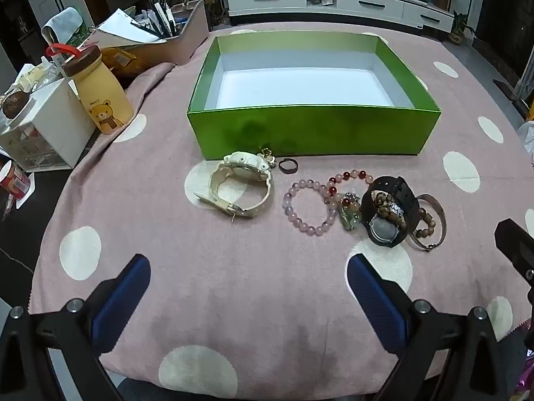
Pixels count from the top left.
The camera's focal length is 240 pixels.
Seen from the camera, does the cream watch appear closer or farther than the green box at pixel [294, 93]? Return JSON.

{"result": "closer"}

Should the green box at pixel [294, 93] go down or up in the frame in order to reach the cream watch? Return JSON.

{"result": "down"}

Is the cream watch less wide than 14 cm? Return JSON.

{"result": true}

